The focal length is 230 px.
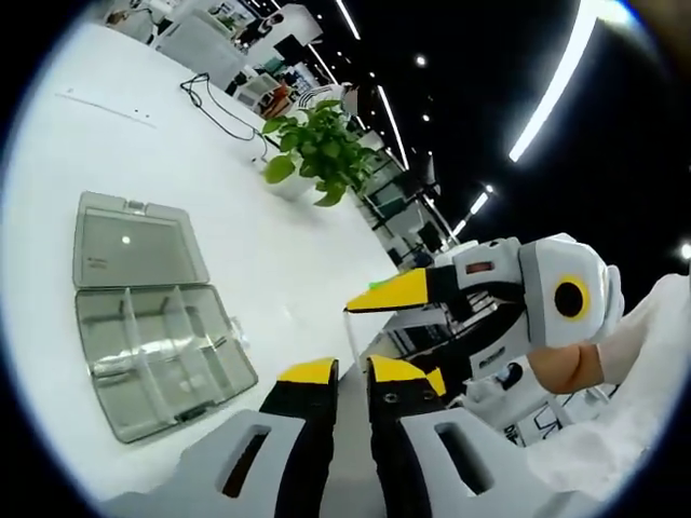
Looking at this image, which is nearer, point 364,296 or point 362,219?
point 364,296

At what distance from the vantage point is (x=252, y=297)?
318mm

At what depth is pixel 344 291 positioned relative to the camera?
635 millimetres

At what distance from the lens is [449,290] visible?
0.413 ft

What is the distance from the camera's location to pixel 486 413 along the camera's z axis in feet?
4.152

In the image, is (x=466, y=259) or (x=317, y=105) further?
(x=317, y=105)

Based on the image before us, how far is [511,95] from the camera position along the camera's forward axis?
5.875 ft

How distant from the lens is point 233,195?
421 millimetres

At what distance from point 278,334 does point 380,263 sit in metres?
1.029

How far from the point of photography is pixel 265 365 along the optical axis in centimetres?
26.0

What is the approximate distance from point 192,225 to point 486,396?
2.176 meters

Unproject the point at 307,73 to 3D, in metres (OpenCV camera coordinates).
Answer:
(-0.951, -4.046, 3.734)

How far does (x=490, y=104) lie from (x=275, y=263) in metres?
3.580

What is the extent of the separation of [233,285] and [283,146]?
0.422 m

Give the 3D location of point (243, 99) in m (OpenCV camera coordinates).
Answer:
(-1.298, -1.917, 2.044)

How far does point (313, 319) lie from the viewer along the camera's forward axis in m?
0.423
